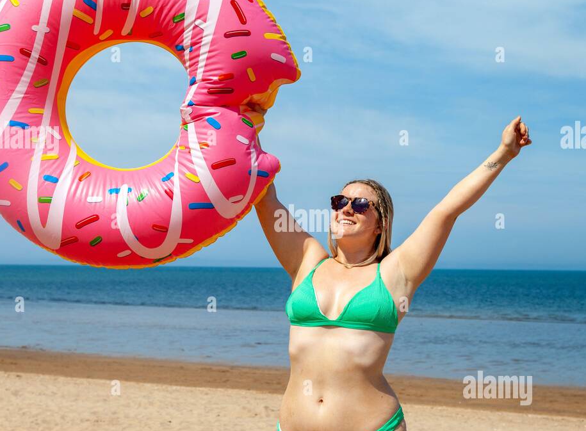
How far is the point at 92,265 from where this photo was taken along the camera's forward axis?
9.74ft

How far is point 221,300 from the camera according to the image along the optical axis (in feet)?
115

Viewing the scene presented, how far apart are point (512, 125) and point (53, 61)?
6.37ft

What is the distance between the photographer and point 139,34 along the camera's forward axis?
3.16 metres

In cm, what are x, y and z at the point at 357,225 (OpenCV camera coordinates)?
(24, 4, 269)

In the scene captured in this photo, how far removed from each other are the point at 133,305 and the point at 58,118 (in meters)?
27.6

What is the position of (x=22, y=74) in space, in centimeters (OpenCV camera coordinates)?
(-115, -60, 310)

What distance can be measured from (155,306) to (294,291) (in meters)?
27.8

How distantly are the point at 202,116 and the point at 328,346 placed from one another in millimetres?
1100

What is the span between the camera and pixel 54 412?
7714 mm

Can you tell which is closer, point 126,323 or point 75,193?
point 75,193

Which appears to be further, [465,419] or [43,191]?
[465,419]

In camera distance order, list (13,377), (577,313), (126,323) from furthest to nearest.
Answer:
(577,313)
(126,323)
(13,377)

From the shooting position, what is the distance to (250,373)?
37.3ft

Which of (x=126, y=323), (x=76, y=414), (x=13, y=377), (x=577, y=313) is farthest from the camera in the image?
(x=577, y=313)

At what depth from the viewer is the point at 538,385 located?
411 inches

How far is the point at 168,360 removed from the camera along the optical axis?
42.0 ft

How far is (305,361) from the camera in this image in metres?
2.55

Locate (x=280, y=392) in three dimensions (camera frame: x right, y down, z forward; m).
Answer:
(-0.16, 2.40, 9.54)

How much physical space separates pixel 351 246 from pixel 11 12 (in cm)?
178

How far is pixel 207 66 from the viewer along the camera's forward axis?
9.82 feet

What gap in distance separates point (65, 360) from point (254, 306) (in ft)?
62.3

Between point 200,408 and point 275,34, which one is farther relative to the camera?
point 200,408
